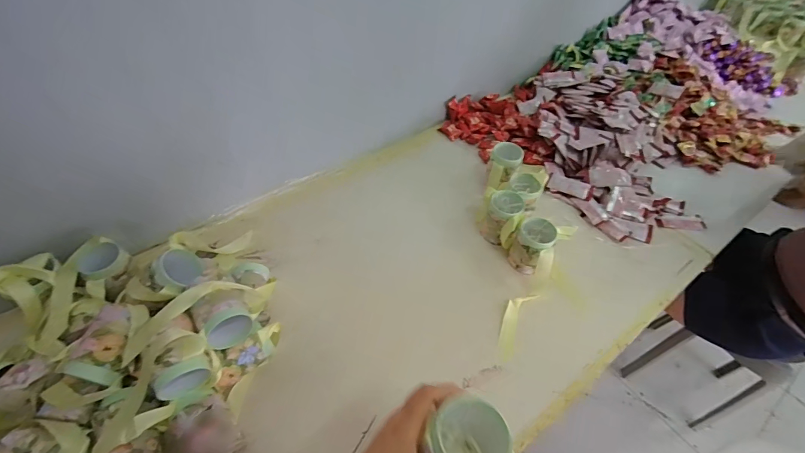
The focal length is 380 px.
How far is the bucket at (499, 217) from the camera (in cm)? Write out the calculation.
Edges: (516, 192), (483, 237)
True span ≈ 11.6 cm
Span in pixels = √((516 − 483)² + (237 − 192)²) = 56 px
Depth = focal length × true span ÷ span in pixels = 380 × 11.6 ÷ 56 = 78.7 cm
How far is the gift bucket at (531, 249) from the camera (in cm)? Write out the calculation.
Edges: (548, 220), (513, 267)
True span ≈ 11.6 cm
Span in pixels = √((548 − 513)² + (267 − 220)²) = 59 px
Depth = focal length × true span ÷ span in pixels = 380 × 11.6 ÷ 59 = 74.7 cm
